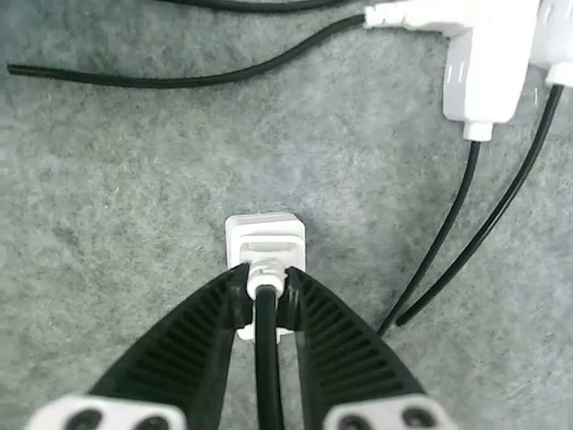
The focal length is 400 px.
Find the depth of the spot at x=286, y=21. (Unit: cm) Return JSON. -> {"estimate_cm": 15.3}
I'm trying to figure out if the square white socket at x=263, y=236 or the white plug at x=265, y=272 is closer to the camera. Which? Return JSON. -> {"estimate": "white plug"}
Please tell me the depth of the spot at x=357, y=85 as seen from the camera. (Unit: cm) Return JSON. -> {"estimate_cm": 16.6}
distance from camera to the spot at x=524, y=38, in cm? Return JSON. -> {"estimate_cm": 14.5}
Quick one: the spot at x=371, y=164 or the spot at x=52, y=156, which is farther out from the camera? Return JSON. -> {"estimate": "spot at x=371, y=164"}
